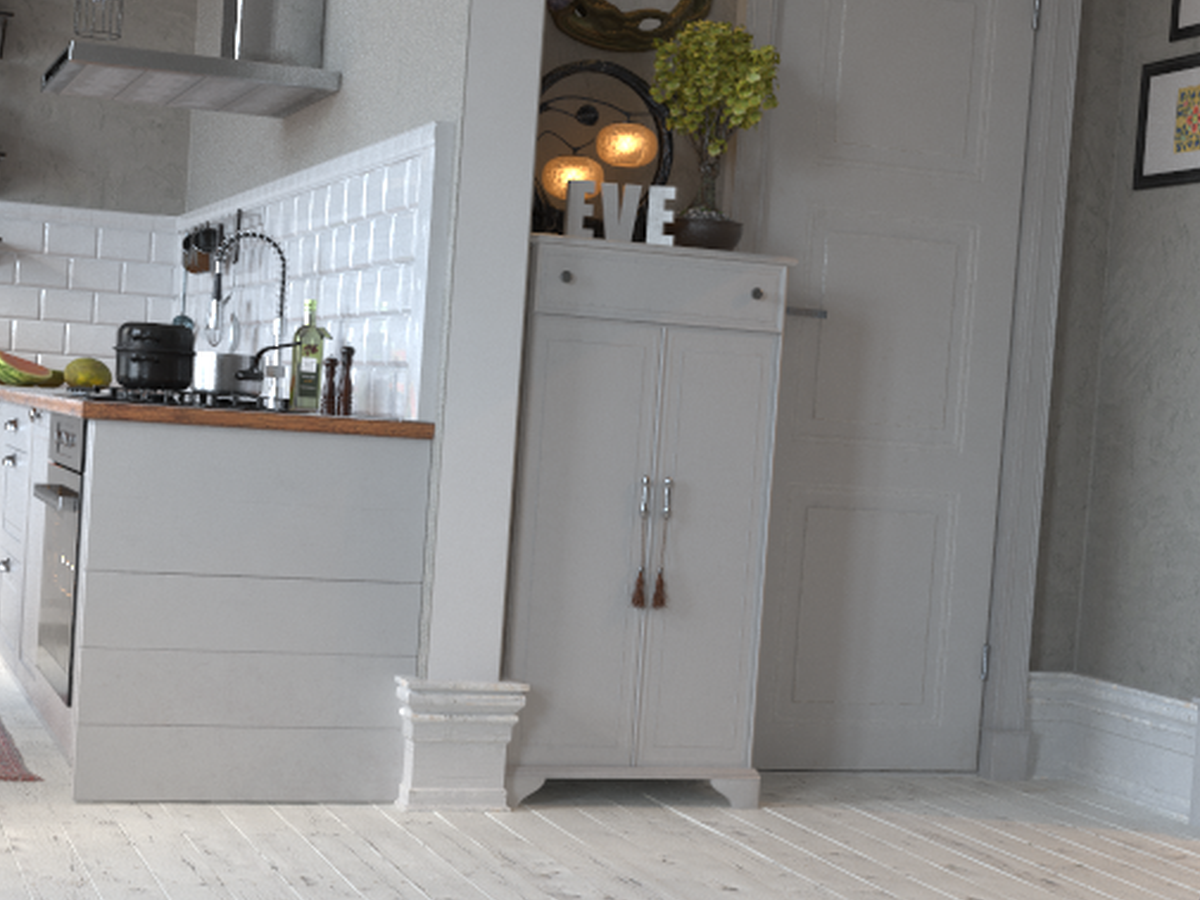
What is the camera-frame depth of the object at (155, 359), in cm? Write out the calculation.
Edge pixels: (115, 355), (194, 355)
Physical span across the line of sight ≈ 17.5 cm
Span in the image = 194 - 115 = 79 px
Focal length ≈ 2100 px
Distance from the camera = focal length × physical span / span in the image = 2100 × 17.5 / 79 = 465.2 cm
